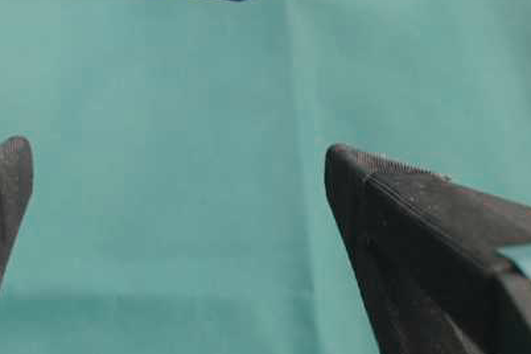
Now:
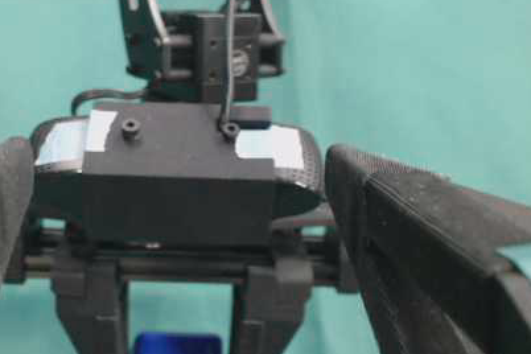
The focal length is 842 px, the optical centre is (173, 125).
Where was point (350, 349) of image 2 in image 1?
[347, 350]
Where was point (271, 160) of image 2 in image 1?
moved
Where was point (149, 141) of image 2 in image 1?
moved
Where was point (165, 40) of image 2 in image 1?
moved
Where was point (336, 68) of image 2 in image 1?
[332, 73]
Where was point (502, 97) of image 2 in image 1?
[497, 103]
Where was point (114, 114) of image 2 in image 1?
moved
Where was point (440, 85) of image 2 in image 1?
[436, 91]
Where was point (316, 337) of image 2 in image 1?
[312, 338]
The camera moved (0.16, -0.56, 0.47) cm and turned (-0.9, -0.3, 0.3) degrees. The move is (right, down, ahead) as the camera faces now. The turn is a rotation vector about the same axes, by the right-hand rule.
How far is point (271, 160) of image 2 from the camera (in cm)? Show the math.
In image 1: it moved, so can't triangulate
Depth by eye ~ 24.7 cm
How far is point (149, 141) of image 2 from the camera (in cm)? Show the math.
In image 1: it moved, so can't triangulate
Depth by eye ~ 25.2 cm
